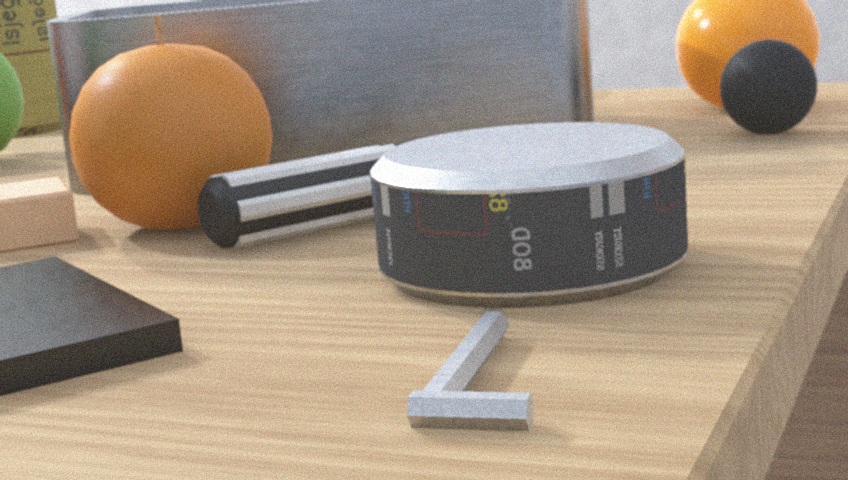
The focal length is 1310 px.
Q1. Taking the screwdriver seen at <288, 198> as the closer one, how much farther is the ball seen at <768, 87>?
1) 8.1cm
2) 4.0cm
3) 11.6cm
4) 5.7cm
A1. 3

Q2. Tell me the distance between the camera and the can seen at <531, 213>.
1) 67.1cm
2) 31.6cm
3) 142.6cm
4) 14.9cm
A2. 2

Q3. Give me the direct distance from the hex key seen at <456, 378> to the screwdriver seen at <288, 198>.
1) 16.6cm
2) 43.1cm
3) 10.3cm
4) 26.7cm
A3. 1

